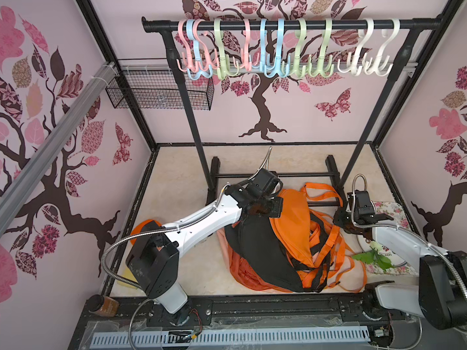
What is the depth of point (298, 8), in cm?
80.2
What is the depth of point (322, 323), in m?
0.73
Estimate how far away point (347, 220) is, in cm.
78.4
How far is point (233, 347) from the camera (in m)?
0.69
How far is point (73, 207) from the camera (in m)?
0.72
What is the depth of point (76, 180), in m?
0.74
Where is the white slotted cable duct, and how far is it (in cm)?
(357, 332), 71.7 cm
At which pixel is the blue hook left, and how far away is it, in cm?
(189, 25), 51.2 cm
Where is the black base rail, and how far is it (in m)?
(280, 311), 0.762 m
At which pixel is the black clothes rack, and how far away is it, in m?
(412, 27), 0.529 m
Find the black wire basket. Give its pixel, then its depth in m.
(148, 91), 1.235 m
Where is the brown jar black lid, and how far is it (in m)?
(107, 306), 0.715 m
